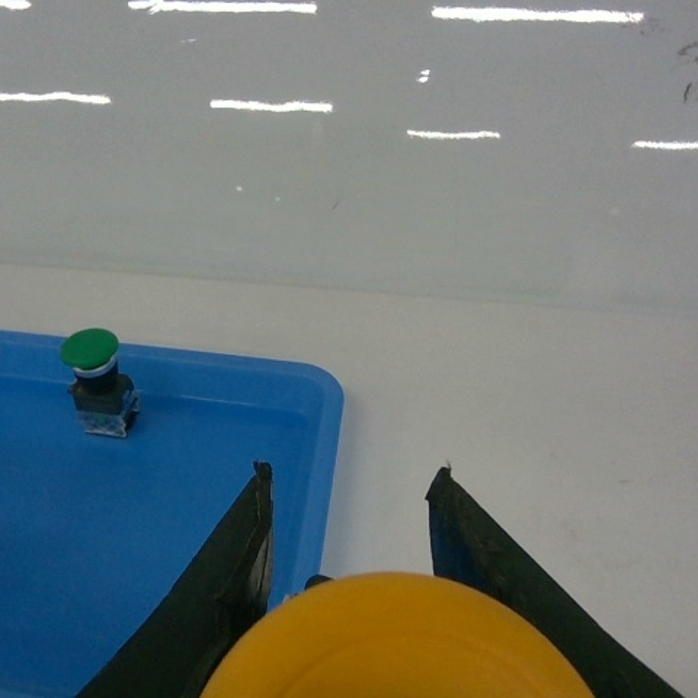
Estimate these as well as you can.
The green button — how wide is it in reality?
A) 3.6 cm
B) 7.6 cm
A)
